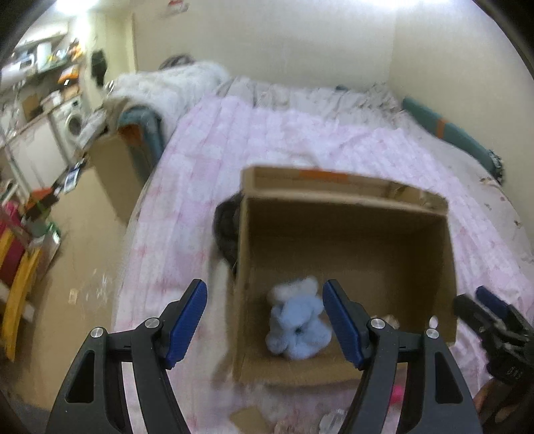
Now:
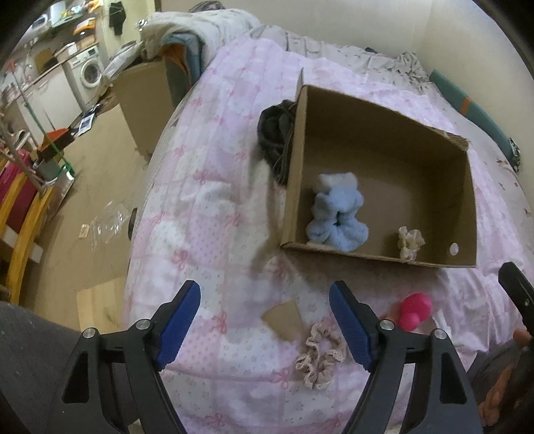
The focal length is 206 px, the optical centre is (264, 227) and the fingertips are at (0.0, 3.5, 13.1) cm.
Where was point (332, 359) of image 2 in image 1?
out of view
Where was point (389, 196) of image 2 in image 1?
[358, 283]
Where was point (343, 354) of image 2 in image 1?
out of view
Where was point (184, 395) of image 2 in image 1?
out of view
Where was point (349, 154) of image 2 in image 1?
[310, 247]
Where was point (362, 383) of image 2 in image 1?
out of view
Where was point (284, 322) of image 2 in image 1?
[248, 424]
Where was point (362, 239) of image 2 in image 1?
[323, 343]
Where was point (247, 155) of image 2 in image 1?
[206, 255]
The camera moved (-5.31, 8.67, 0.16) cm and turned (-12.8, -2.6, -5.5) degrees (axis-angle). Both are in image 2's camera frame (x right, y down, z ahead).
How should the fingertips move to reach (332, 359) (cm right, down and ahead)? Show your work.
Match in image 1: out of view, so can't triangulate
Depth by eye ≈ 17.8 cm
Right of the camera ≈ 7.2 cm
Down from the camera ≈ 14.2 cm
From the fingertips = (right, down, depth) - fingertips = (7.2, 14.2, 17.8) - (0.0, 3.5, 13.1) = (7.2, 10.7, 4.7) cm
Between the fingers? no
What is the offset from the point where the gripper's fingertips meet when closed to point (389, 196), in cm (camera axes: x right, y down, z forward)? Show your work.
Match in image 1: (358, 283)
Lens distortion: too large to triangulate
Depth by eye ≈ 28.2 cm
Right of the camera ≈ 19.8 cm
Down from the camera ≈ -4.9 cm
From the fingertips = (right, down, depth) - fingertips = (19.8, -4.9, 28.2) - (0.0, 3.5, 13.1) = (19.8, -8.4, 15.1) cm
Between the fingers? no
